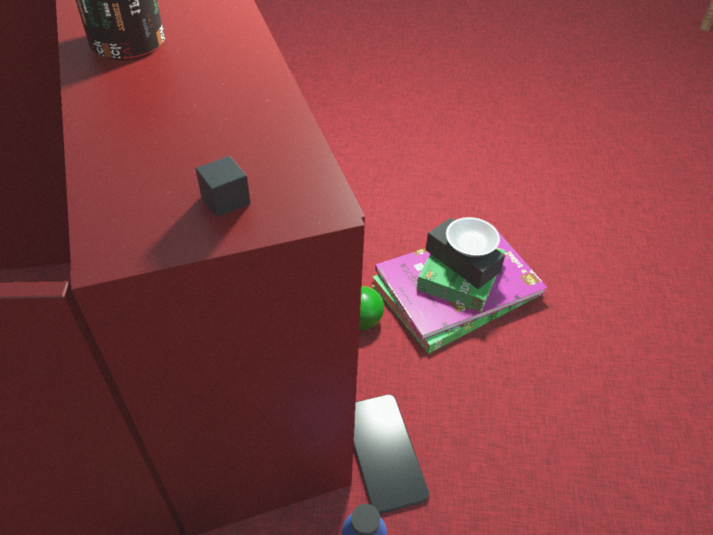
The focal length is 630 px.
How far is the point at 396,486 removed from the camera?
31.57 inches

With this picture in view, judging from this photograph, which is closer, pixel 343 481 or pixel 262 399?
pixel 262 399

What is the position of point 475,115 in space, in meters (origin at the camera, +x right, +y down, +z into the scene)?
(0.262, -0.334, 1.382)

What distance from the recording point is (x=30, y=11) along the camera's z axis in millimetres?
747

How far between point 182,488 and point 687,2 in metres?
1.88

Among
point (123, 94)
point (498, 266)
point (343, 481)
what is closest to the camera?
point (123, 94)

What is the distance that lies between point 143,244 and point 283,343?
6.02 inches

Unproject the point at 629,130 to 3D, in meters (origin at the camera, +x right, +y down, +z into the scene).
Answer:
(0.591, -0.296, 1.359)

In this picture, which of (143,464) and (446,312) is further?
(446,312)

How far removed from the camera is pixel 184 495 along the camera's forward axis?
26.76 inches

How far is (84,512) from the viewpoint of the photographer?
2.218 feet

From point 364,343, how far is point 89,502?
440mm

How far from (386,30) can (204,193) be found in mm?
1301

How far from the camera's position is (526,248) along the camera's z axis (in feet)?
3.64

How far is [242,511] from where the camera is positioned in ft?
2.49

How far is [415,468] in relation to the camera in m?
0.82

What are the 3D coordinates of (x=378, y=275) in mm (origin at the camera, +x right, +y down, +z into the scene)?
(36, 14, 1024)

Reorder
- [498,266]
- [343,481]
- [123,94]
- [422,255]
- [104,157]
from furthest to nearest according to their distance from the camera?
1. [422,255]
2. [498,266]
3. [343,481]
4. [123,94]
5. [104,157]

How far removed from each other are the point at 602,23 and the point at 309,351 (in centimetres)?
151.8

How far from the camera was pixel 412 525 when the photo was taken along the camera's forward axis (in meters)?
0.78

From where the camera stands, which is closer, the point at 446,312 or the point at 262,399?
the point at 262,399

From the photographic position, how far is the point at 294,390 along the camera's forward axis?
603 millimetres

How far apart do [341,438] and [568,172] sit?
2.625ft
